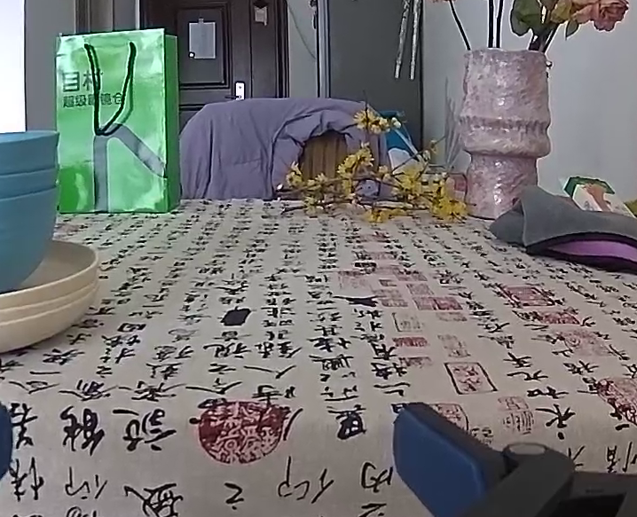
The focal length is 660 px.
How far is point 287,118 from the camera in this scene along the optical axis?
1.60 meters

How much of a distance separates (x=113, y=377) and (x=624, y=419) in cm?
27.3

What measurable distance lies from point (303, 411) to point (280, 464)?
1.12 inches

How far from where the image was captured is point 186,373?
0.35 metres

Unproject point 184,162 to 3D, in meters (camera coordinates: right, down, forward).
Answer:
(-0.323, -0.233, 1.568)

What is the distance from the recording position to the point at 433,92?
3.15 m

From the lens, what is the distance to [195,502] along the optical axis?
0.30m

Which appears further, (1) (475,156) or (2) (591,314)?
(1) (475,156)

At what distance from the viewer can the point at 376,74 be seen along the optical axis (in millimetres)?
3418

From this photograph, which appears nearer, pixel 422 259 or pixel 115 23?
pixel 422 259

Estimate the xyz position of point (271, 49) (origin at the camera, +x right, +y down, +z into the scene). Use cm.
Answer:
(-33.9, -166.5, 508.0)

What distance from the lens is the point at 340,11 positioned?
334.1 centimetres

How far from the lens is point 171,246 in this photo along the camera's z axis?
0.70 meters

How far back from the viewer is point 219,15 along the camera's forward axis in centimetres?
501.0

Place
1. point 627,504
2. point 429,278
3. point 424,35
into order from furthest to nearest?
point 424,35
point 429,278
point 627,504

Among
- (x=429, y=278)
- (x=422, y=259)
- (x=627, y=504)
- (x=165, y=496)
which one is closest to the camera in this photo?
(x=627, y=504)

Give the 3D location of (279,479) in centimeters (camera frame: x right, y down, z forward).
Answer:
(-1.6, 10.5, 30.2)

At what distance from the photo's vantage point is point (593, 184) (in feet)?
2.71

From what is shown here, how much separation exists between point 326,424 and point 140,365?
0.12m

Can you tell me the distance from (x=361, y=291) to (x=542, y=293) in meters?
0.16

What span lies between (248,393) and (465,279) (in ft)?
0.97

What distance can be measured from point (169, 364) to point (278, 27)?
5.05 m
